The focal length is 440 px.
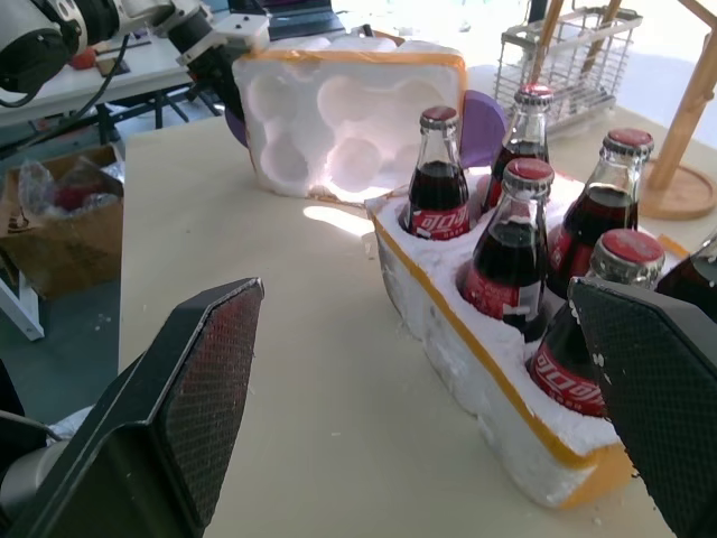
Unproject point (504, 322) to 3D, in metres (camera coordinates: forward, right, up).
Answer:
(0.276, 0.095, -0.034)

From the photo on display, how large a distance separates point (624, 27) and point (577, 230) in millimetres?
552

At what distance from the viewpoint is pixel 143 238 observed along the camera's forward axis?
0.548 m

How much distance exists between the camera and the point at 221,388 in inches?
2.98

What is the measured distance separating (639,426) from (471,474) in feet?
0.827

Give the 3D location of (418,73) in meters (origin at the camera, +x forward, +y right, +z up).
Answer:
(0.434, 0.064, 0.193)

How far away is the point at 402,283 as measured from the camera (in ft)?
1.175

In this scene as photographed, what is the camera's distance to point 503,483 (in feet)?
0.955

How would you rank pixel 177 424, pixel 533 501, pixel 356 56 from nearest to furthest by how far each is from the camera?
pixel 177 424
pixel 533 501
pixel 356 56

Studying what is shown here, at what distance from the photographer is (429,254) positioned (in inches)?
12.52

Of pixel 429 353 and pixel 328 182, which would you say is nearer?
pixel 429 353

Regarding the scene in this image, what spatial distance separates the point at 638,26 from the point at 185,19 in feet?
2.113

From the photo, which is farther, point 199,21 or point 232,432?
point 199,21

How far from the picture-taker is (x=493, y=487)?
0.291 meters

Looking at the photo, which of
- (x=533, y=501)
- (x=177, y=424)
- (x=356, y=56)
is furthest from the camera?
(x=356, y=56)

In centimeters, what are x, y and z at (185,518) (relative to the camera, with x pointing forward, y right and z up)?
(6.4, -2.5, -3.7)

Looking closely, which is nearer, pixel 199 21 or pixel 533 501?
pixel 533 501

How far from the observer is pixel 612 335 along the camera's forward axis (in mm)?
85

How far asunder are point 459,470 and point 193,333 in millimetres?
284

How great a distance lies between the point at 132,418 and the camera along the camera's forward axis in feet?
0.184

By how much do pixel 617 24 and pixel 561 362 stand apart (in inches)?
25.90

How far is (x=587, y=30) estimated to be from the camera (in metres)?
0.627

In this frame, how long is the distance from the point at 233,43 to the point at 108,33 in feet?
0.391
